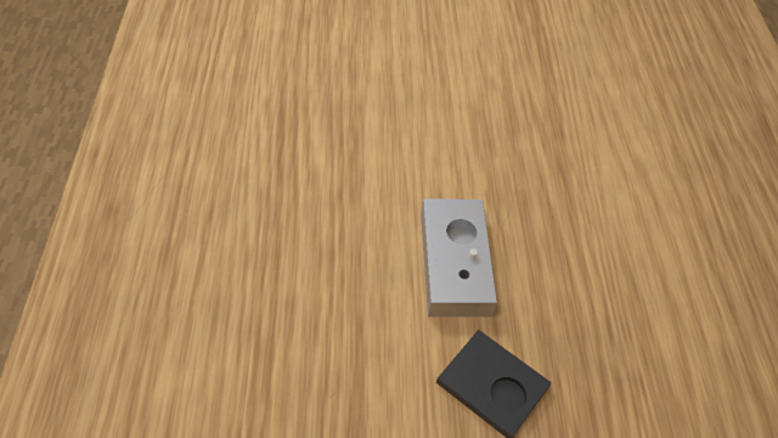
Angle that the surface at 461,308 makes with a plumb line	1 degree
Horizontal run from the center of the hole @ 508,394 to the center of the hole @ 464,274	11.3 centimeters
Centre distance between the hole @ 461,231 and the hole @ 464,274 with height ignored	4.8 centimeters
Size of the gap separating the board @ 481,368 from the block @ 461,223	1.8 centimeters
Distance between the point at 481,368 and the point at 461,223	14.9 centimeters
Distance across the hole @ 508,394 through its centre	3.1 centimeters
